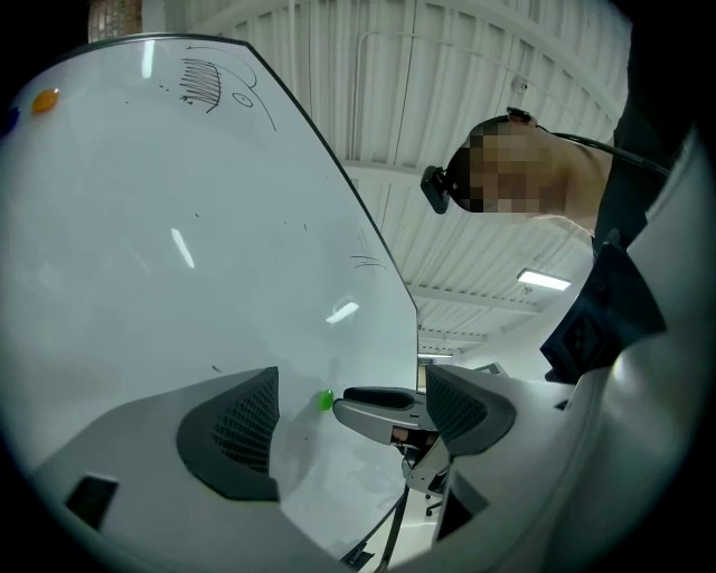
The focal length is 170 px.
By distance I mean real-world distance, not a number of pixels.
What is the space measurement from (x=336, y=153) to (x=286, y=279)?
1638 millimetres

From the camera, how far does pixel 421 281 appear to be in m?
2.75

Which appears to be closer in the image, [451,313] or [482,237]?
[482,237]

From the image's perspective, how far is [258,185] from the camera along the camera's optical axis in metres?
0.17

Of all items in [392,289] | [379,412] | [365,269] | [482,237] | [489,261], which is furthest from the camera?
[489,261]

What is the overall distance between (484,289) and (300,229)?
3384 millimetres

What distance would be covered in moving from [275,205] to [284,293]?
0.12 meters

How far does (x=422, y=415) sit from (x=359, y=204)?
486 millimetres

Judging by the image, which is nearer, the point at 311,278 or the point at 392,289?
the point at 311,278

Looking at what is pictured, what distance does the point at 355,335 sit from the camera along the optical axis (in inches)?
12.22

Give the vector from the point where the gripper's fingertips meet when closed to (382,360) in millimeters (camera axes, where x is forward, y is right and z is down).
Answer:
(291, 52, 134)

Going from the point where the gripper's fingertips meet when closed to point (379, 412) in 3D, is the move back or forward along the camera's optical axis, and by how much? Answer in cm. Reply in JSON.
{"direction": "forward", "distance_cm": 4.7}

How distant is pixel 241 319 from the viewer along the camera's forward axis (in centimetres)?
13.8

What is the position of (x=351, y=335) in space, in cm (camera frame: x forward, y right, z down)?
(30.0, -1.2, 8.9)

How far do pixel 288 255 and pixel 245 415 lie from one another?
0.607ft

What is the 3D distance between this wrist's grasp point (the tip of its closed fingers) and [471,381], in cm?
6.8

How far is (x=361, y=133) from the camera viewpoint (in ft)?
3.77

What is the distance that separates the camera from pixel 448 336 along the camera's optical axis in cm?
433.8

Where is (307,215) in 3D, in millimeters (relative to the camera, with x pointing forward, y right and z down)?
(247, -80, -111)

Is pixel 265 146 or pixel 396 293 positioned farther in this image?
pixel 396 293

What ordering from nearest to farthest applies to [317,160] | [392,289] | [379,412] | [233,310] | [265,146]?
[233,310] → [379,412] → [265,146] → [317,160] → [392,289]

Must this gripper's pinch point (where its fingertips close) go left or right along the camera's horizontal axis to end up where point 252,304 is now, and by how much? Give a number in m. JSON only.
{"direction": "left", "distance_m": 0.113}

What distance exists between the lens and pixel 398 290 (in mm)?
643

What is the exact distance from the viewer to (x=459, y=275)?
2.49 m

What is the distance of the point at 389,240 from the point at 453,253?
91.8 centimetres

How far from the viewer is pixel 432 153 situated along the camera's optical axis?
120.8 centimetres

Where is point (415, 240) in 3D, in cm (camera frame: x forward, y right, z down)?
(206.9, 73.7, -59.6)
